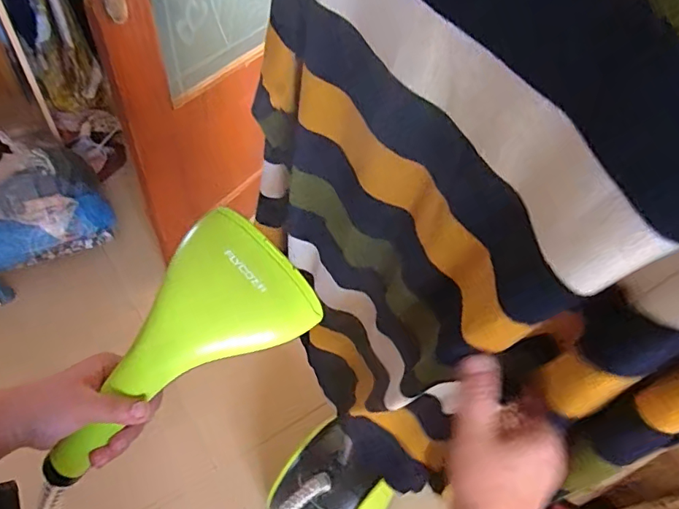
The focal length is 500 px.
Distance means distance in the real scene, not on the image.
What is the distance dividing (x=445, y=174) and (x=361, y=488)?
94.9cm

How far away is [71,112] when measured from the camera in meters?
2.104

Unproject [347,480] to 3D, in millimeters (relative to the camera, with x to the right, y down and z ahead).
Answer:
(17, 508, 1097)

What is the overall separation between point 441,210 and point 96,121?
2.089 m

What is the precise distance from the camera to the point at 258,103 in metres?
0.514

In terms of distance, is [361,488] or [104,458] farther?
[361,488]

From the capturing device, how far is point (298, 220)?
56.7cm

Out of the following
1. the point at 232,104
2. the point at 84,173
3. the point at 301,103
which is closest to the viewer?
the point at 301,103

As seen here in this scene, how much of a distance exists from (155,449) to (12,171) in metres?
1.000

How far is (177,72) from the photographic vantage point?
1344mm

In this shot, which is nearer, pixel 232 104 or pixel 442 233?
pixel 442 233

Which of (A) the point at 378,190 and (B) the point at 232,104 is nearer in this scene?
(A) the point at 378,190

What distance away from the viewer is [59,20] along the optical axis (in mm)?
1904

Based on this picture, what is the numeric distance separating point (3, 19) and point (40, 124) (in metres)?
0.391

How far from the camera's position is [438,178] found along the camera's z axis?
34.0cm

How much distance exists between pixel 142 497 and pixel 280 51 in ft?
3.999

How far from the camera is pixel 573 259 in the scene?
246mm

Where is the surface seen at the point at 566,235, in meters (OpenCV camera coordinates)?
(0.109, -0.009, 0.248)

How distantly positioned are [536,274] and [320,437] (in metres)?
0.978

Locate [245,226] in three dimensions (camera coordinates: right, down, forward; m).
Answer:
(-0.078, -0.023, 0.411)

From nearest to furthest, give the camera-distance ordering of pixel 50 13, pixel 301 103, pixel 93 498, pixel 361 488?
pixel 301 103, pixel 361 488, pixel 93 498, pixel 50 13

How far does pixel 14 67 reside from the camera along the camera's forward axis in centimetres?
194.2

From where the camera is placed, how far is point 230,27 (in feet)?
4.494
